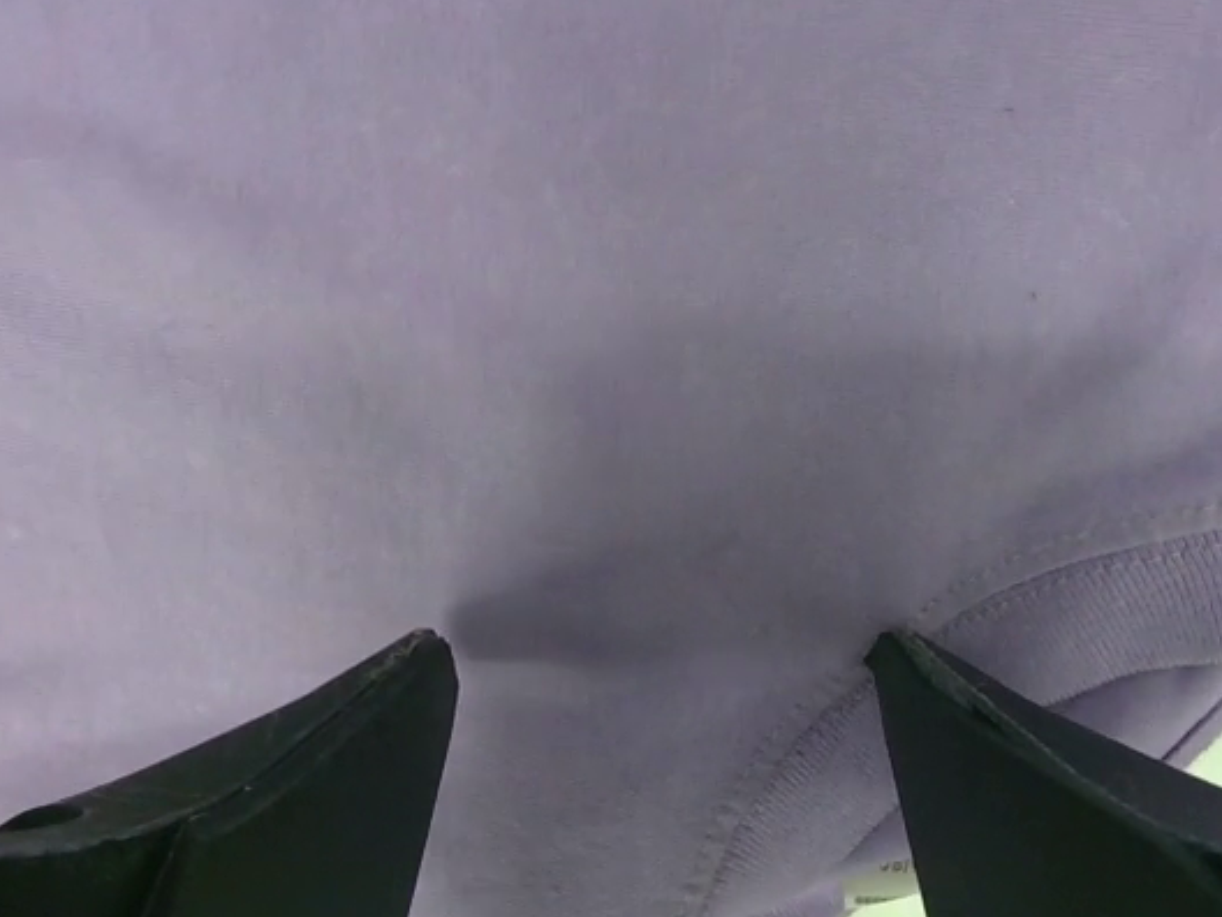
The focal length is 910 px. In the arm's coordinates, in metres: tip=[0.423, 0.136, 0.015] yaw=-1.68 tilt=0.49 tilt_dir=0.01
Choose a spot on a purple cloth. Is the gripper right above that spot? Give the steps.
Purple cloth: pixel (660, 336)
Spot straight below the gripper: (663, 648)
Gap right in the picture ≈ 0.000 m
Gap up in the picture ≈ 0.051 m
Picture right, in the arm's axes = (cos(yaw), sin(yaw)) = (cos(-1.68), sin(-1.68)) = (-0.109, -0.994)
Picture up, in the arm's axes = (-sin(yaw), cos(yaw)) = (0.994, -0.109)
Move = gap right × picture right + gap up × picture up = 0.000 × (-0.109, -0.994) + 0.051 × (0.994, -0.109) = (0.051, -0.006) m
Target = tip + move = (0.423, 0.136) + (0.051, -0.006) = (0.474, 0.130) m
Length of the move = √(0.051² + (-0.006)²) = 0.051 m
Lined up (within 0.02 m)? 0.051 ≥ 0.02, so no
